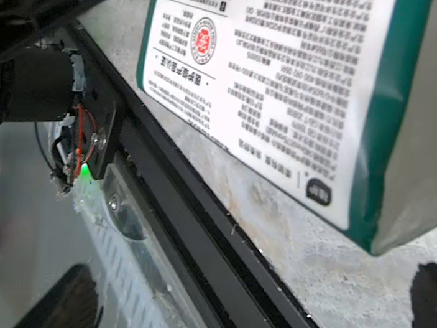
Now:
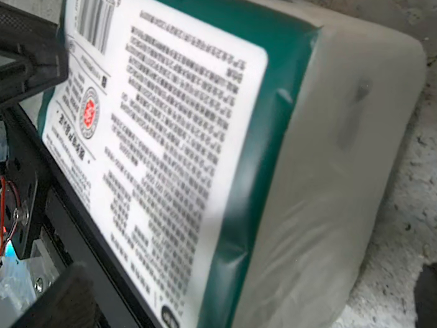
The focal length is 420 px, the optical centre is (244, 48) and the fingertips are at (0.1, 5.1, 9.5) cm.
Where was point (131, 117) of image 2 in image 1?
[260, 25]
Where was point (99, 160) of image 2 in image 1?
[221, 77]
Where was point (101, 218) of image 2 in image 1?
[226, 129]
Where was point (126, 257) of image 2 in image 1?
[259, 154]
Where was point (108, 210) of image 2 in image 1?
[235, 117]
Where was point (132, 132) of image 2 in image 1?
[261, 37]
